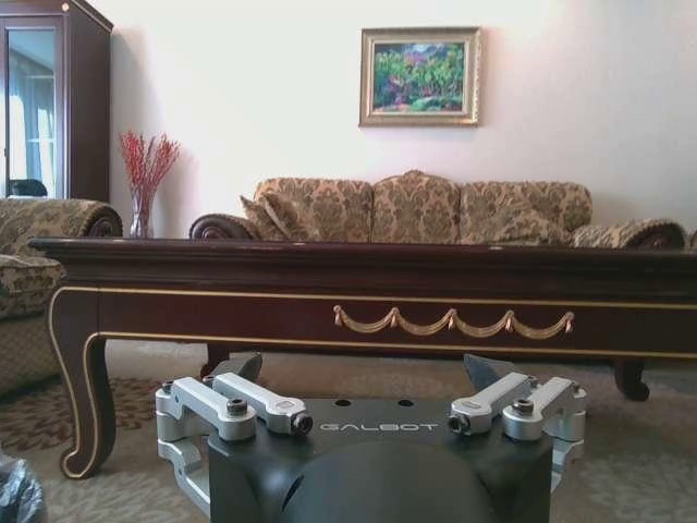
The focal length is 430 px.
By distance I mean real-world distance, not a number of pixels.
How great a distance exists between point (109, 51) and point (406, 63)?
6.794 feet

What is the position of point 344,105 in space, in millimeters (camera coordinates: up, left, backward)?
(1073, -7, -2870)

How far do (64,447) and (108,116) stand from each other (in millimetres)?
2649

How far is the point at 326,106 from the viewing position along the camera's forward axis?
9.451 feet

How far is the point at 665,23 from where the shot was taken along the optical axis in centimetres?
267.5

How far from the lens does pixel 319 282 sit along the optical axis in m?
0.83

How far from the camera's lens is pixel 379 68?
2.83 m

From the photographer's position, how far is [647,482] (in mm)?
918

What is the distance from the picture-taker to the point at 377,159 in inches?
112.73

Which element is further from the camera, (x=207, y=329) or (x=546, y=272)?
(x=207, y=329)

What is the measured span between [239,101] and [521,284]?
265.0cm

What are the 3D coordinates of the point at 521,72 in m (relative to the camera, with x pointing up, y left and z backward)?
(1.251, -1.156, -2.761)

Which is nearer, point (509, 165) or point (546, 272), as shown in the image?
point (546, 272)

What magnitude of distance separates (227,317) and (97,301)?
276 millimetres

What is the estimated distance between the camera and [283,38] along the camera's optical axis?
2892mm

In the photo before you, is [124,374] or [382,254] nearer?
[382,254]

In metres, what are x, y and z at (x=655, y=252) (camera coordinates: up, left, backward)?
(0.022, -0.554, -0.752)

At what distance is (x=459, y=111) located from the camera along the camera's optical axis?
2.80 m

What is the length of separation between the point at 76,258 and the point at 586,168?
9.473 ft

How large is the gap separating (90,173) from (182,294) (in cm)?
248.0

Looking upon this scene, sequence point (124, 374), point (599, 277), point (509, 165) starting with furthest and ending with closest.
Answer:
point (509, 165) > point (124, 374) > point (599, 277)

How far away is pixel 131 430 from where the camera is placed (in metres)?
1.13

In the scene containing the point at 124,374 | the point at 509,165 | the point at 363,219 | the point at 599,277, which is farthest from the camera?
the point at 509,165
